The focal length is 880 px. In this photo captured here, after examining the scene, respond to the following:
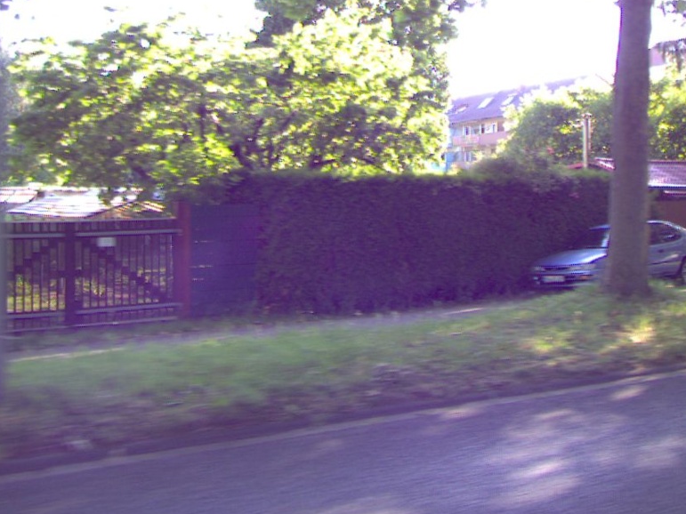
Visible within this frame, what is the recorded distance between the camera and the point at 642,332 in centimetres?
797

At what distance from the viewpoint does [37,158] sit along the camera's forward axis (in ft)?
61.5

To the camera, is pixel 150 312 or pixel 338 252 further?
pixel 338 252

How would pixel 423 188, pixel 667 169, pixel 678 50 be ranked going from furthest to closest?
pixel 678 50
pixel 667 169
pixel 423 188

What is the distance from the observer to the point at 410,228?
1686 centimetres

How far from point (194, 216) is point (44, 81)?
5533mm

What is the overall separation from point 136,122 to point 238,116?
2625 mm

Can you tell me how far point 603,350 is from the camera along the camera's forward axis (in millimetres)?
7383

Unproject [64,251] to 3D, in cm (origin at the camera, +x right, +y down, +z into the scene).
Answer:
(-436, -10, 1359)

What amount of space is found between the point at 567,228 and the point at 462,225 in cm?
302

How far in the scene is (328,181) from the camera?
51.8 ft

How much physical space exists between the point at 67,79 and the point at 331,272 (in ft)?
21.7

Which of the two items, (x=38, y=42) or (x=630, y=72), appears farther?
(x=38, y=42)

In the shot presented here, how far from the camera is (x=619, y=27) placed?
10.0 m

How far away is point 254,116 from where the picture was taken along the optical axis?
60.2ft

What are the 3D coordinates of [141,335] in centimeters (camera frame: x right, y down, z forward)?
(-278, 104, 1212)

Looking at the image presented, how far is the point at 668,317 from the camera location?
8.56m

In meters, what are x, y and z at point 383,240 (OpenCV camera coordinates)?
(0.73, -0.31, 16.52)

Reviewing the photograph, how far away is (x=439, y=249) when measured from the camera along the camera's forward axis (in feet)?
56.6

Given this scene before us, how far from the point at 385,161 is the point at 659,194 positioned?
680cm

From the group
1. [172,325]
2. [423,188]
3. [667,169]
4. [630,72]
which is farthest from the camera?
[667,169]

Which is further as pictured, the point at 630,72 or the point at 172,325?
the point at 172,325

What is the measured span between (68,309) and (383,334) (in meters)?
7.76
